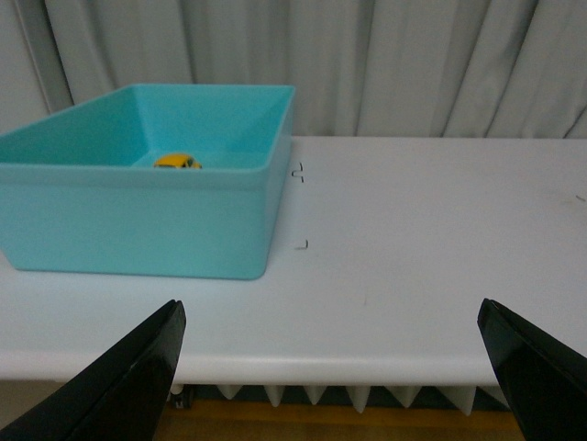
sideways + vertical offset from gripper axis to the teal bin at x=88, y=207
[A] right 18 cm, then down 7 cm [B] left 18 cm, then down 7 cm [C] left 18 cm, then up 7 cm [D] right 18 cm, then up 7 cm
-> [B]
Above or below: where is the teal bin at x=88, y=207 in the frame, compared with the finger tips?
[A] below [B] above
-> [B]
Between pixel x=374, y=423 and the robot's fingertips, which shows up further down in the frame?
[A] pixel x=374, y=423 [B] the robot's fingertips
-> [A]
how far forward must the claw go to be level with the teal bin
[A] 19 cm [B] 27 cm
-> [A]
